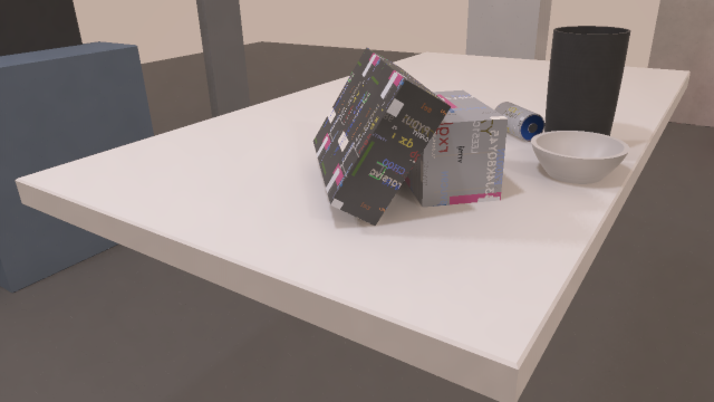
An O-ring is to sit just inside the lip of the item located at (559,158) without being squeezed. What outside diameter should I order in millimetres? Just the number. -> 78
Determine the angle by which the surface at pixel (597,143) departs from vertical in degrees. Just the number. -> 25
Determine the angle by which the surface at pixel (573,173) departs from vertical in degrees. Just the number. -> 34
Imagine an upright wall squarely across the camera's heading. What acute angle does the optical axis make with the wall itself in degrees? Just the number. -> 66
